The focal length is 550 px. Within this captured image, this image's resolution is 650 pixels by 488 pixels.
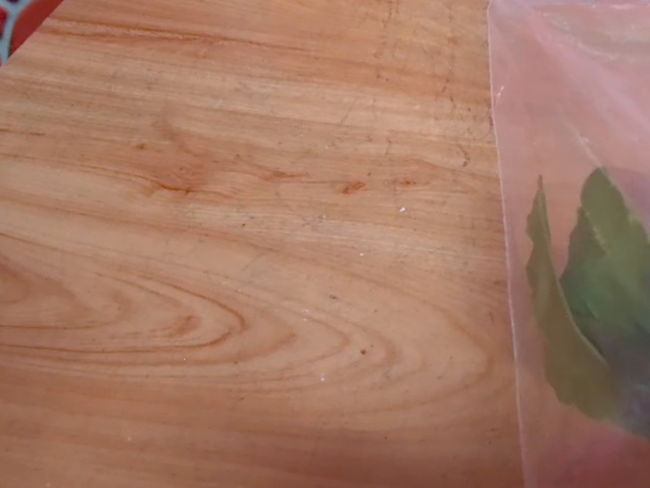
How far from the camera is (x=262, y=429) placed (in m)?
0.18

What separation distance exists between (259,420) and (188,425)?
0.071 feet

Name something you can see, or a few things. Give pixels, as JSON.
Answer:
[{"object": "green leaf", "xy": [620, 312]}]

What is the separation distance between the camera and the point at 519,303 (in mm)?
185

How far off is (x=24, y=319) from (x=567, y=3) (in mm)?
275

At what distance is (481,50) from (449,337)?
14.8 cm

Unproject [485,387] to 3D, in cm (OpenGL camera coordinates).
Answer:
(5.3, -4.4, -17.1)

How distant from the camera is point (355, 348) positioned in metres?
0.19

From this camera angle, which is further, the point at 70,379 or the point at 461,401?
the point at 70,379

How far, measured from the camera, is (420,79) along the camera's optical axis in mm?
261

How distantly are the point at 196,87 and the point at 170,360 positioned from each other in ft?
0.43

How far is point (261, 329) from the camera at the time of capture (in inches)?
7.86

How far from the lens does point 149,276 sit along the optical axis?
22.1 cm

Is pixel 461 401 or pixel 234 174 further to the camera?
pixel 234 174

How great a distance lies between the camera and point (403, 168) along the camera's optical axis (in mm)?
231

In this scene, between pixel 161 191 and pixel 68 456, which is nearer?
pixel 68 456

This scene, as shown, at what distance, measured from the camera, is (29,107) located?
0.29m

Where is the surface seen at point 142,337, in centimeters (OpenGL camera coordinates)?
(-5.9, -3.1, -20.7)
